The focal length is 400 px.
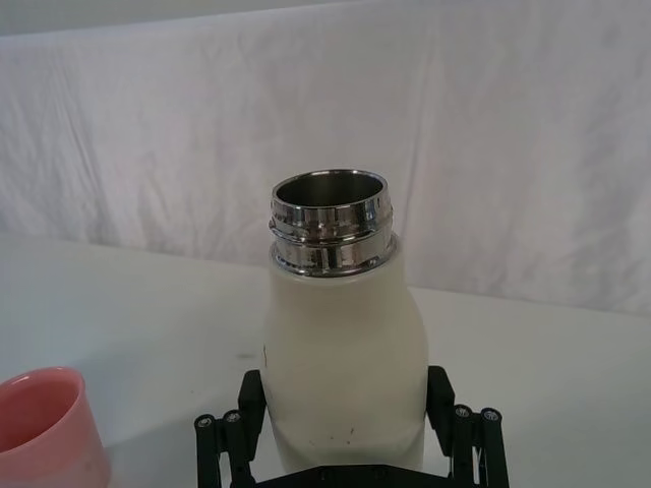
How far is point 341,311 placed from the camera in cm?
12.9

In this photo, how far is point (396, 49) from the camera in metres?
0.428

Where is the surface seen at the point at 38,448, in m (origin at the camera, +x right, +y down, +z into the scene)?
(-0.162, 0.110, 0.221)

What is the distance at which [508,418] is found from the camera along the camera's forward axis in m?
0.308

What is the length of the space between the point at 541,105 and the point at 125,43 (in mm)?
525

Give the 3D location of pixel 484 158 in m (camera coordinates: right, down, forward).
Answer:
(0.175, -0.104, 0.449)

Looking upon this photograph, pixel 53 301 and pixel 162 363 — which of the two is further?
pixel 53 301

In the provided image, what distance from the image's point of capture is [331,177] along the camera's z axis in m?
0.152

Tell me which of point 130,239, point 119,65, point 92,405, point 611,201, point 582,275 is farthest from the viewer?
point 130,239

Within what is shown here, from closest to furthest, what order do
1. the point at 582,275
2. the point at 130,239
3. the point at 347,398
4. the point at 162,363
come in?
the point at 347,398
the point at 162,363
the point at 582,275
the point at 130,239

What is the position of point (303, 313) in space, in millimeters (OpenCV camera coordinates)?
(-8, 21, 132)

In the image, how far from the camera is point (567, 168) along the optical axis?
1.406 feet

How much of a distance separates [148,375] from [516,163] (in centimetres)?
43.8

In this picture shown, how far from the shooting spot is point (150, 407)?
1.111 ft

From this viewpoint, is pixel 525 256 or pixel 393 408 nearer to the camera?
pixel 393 408

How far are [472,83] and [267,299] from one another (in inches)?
12.92

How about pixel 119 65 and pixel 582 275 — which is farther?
pixel 119 65

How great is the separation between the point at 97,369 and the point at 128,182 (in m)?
0.355

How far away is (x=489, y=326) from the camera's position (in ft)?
1.334

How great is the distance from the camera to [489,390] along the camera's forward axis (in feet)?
1.092

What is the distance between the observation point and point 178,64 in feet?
1.708

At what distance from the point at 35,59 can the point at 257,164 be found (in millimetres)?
384

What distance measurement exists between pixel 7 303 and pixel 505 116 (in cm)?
63.0
